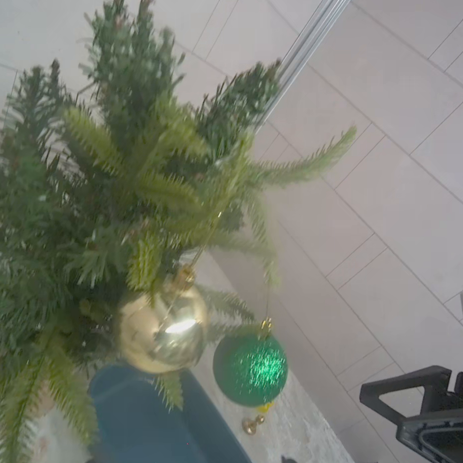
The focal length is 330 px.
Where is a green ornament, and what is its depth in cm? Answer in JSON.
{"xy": [248, 357], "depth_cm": 24.6}
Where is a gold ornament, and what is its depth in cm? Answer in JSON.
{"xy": [161, 321], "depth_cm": 19.0}
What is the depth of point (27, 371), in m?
0.221
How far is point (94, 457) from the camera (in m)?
0.394
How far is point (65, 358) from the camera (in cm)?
23.7
